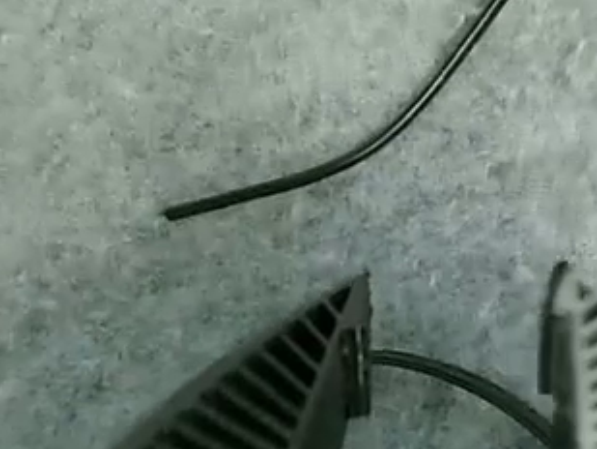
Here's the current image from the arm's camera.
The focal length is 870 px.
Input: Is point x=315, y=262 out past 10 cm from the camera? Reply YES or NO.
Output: YES.
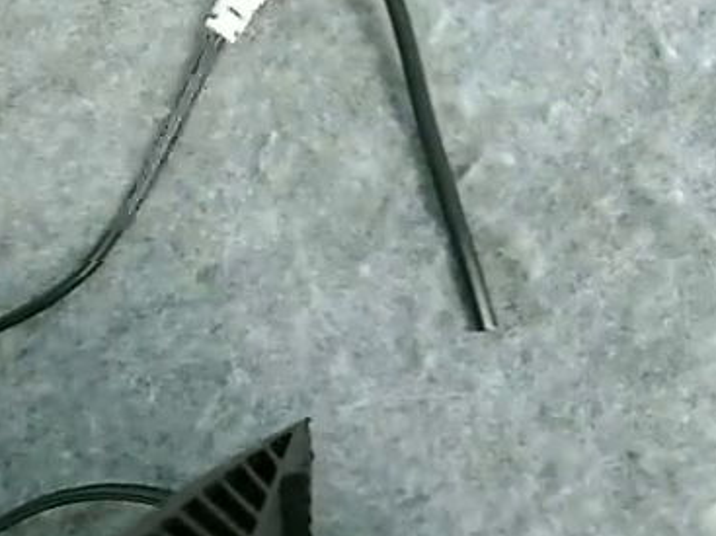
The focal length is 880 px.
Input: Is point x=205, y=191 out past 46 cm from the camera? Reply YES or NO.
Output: NO.
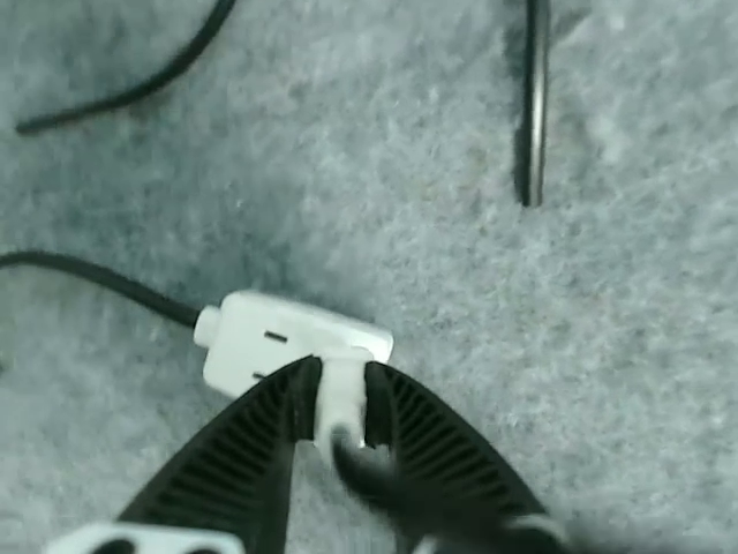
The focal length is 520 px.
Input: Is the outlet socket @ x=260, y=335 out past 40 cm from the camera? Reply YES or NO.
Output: NO.
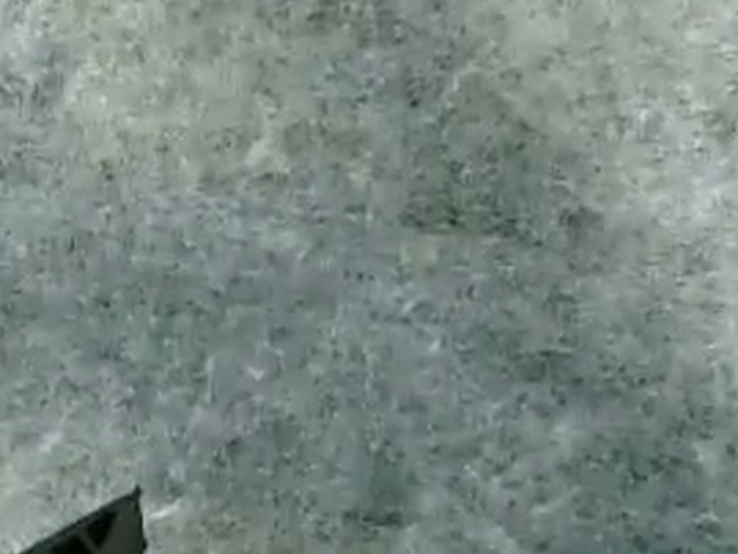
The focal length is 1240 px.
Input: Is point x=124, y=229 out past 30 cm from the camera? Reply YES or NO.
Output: NO.
